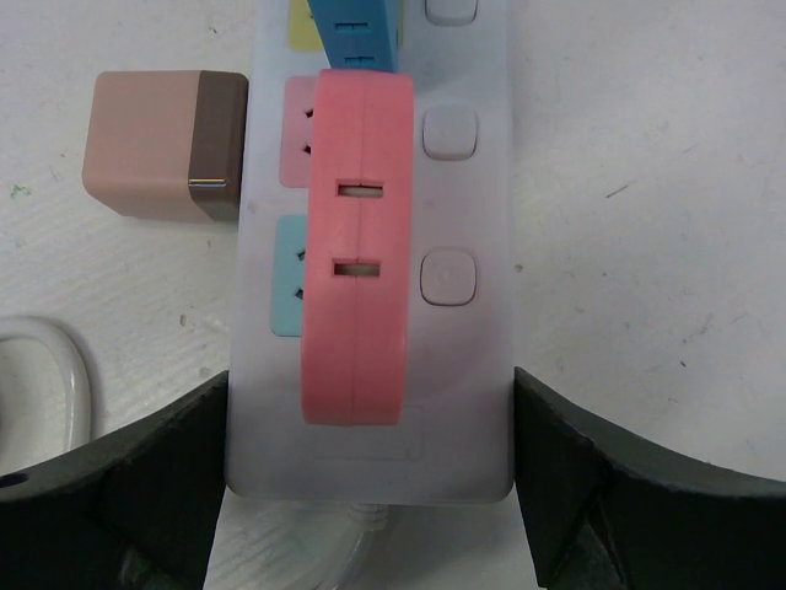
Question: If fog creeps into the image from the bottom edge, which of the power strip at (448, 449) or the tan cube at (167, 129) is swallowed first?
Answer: The power strip.

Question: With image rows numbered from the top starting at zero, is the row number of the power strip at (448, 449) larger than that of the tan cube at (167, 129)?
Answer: Yes.

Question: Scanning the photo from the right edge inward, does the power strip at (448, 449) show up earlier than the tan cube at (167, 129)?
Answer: Yes.

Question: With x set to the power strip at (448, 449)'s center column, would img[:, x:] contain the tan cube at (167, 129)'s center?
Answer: No.

